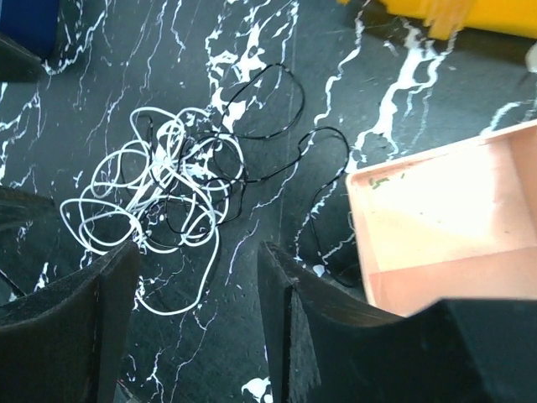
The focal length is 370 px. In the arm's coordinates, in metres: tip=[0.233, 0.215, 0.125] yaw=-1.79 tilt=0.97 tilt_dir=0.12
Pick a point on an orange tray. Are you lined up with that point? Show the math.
Orange tray: pixel (461, 206)
Spot straight below the gripper: (271, 232)
Gap right in the picture ≈ 0.110 m
Gap up in the picture ≈ 0.017 m
Picture right, in the arm's axes = (cos(yaw), sin(yaw)) = (cos(-1.79), sin(-1.79)) = (-0.217, -0.976)
Picture up, in the arm's axes = (-sin(yaw), cos(yaw)) = (0.976, -0.217)
Move = gap right × picture right + gap up × picture up = 0.110 × (-0.217, -0.976) + 0.017 × (0.976, -0.217) = (-0.007, -0.111) m
Goal = tip + move = (0.233, 0.215) + (-0.007, -0.111) = (0.226, 0.104) m
Length of the move = √((-0.007)² + (-0.111)²) = 0.111 m
Lined up (within 0.02 m)? 0.111 ≥ 0.02, so no
